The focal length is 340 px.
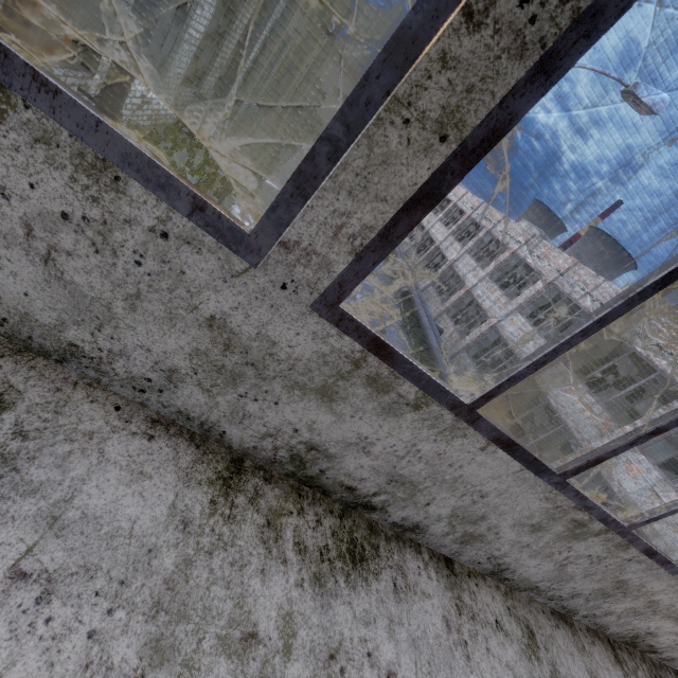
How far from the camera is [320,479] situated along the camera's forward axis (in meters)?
1.65

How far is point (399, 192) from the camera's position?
92 cm

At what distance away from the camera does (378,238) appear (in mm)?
999

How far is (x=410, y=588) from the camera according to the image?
1.71 metres

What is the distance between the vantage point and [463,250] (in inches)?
1025

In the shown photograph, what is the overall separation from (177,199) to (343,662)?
1.69 m

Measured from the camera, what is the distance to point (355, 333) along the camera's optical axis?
46.6 inches

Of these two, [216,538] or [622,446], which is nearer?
[216,538]

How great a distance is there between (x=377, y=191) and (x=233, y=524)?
51.2 inches

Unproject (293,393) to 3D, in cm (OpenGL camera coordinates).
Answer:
(-18, -22, -134)

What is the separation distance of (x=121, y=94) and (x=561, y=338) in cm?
1273

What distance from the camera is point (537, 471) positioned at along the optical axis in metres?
1.61

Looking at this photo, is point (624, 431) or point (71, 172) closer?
point (71, 172)

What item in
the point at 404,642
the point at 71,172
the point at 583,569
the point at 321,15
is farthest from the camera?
the point at 321,15

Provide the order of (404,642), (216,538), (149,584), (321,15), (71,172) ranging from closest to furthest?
(71,172)
(149,584)
(216,538)
(404,642)
(321,15)

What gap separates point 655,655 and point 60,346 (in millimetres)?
5175

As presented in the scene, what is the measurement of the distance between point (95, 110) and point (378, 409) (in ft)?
4.16

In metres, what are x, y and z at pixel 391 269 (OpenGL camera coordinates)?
(4.48, 5.92, -28.94)

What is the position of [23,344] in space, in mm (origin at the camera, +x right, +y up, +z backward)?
(-1130, -21, -1216)

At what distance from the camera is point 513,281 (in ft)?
200

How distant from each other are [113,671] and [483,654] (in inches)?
70.2

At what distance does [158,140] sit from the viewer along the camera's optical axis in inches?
557

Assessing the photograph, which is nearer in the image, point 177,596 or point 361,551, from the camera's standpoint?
point 177,596
